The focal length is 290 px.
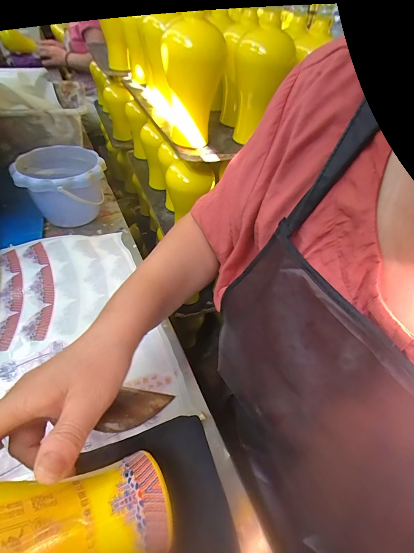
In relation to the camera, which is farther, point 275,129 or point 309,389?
point 275,129

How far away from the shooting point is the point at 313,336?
0.211 metres

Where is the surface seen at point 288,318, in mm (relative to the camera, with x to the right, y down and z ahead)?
(63, 33, 224)

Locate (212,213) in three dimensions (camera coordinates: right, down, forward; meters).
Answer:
(0.006, -0.075, 0.346)

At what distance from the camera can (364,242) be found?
0.191 meters

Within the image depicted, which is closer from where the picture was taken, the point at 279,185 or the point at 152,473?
the point at 152,473

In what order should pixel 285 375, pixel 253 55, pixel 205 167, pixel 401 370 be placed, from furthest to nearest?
pixel 205 167 > pixel 253 55 > pixel 285 375 > pixel 401 370

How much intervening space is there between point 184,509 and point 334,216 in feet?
0.923

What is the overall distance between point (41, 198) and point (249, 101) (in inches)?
16.09

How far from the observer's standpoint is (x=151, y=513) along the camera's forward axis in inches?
7.58

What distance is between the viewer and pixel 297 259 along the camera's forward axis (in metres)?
0.216

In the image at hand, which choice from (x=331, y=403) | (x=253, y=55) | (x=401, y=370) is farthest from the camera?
(x=253, y=55)

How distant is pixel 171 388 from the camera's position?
0.366 metres

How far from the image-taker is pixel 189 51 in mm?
433

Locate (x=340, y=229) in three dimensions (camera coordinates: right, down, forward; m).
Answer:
(0.096, -0.034, 0.209)

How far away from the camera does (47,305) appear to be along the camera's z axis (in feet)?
1.452

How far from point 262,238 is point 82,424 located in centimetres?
20.1

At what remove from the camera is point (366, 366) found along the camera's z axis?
0.182 meters

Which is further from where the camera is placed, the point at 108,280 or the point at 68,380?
the point at 108,280

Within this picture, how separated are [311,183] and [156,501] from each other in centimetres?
25.4

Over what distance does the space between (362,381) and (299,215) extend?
122 millimetres

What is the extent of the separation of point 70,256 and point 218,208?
1.028 feet

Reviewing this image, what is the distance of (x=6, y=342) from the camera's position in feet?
1.288
